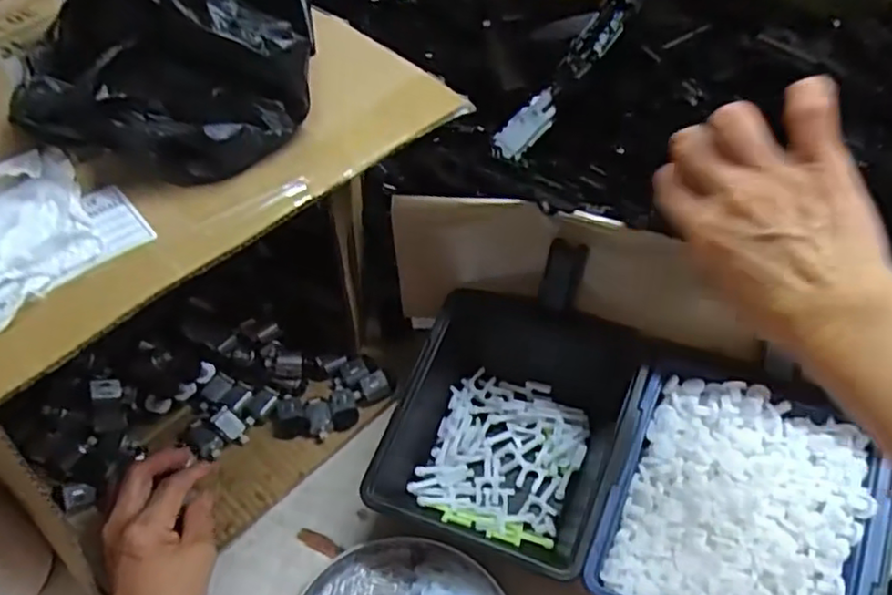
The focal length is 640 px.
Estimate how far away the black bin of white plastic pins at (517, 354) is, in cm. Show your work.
Opposite edges: (547, 307), (463, 547)
Physical size ≈ 17.5 cm
Size in the image = sqrt((547 - 463)^2 + (547 - 307)^2) = 254 px
Distance from the camera = focal length * physical size / size in the image = 640 * 17.5 / 254 = 44.1 cm
